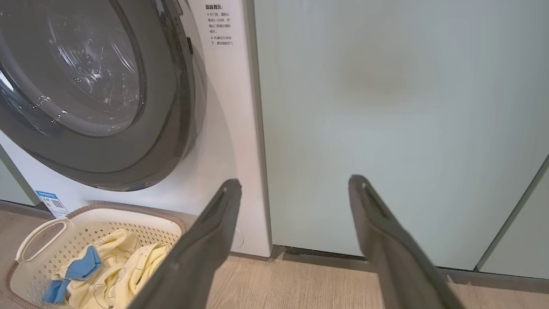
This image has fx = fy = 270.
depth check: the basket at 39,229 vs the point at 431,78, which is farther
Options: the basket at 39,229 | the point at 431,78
the basket at 39,229
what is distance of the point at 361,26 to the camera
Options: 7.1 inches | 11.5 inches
11.5 inches
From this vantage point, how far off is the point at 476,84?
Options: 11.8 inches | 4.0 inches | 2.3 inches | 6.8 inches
11.8 inches
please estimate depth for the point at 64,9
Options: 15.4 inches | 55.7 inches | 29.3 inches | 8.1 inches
15.4 inches
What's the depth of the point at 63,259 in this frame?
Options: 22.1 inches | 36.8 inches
22.1 inches
